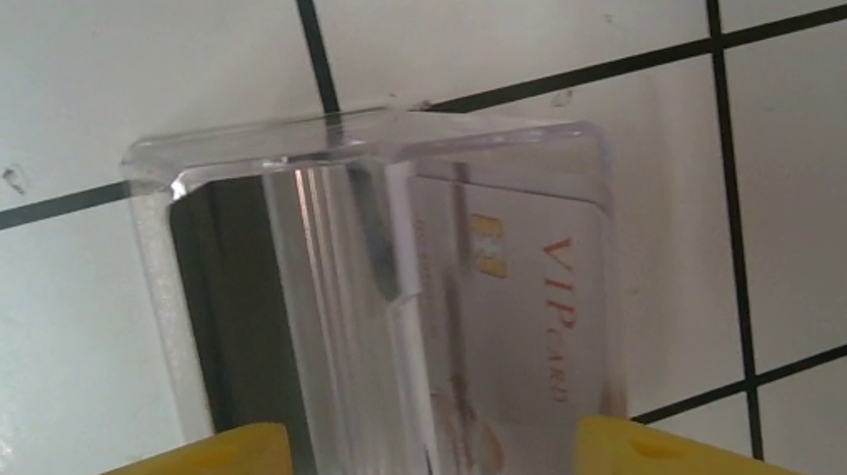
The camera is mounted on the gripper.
In a left-right mirrored copy of this photo, which side shows the dark card @ 224,304, right or left?
Answer:
right
After mirroring the image left-to-right, would the whitish credit card @ 542,320 sit to the right or left of the dark card @ 224,304?
Answer:
left
